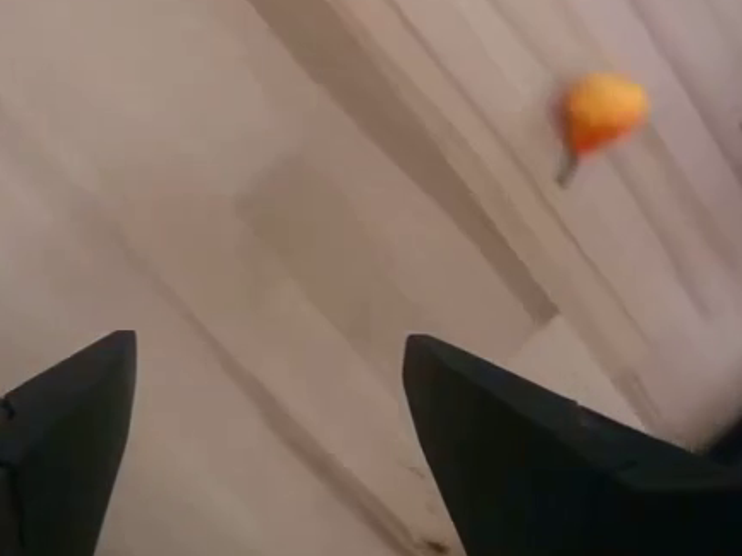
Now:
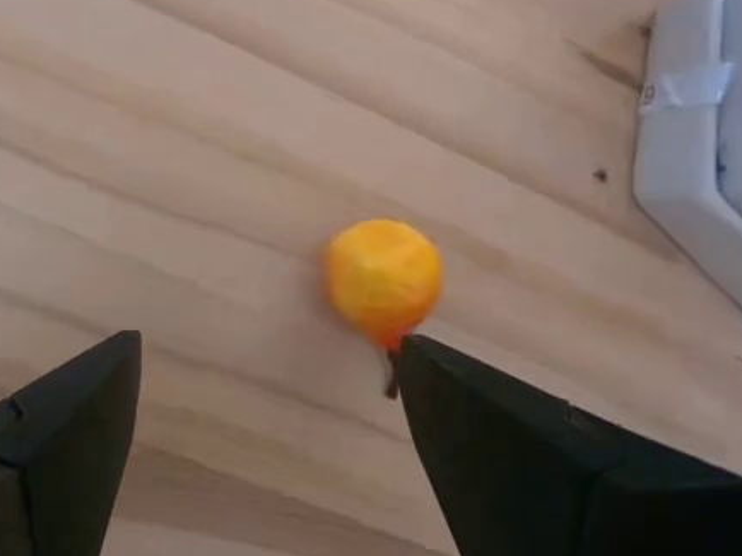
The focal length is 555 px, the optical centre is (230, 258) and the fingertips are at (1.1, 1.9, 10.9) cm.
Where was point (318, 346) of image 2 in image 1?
[540, 135]
